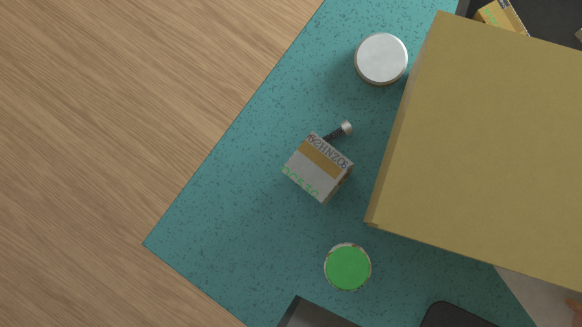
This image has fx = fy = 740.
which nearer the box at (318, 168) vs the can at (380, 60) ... The box
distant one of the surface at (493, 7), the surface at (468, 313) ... The surface at (468, 313)
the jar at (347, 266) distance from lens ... 107.9 centimeters
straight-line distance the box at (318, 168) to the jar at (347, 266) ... 16.7 centimeters
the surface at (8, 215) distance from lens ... 206.7 centimeters
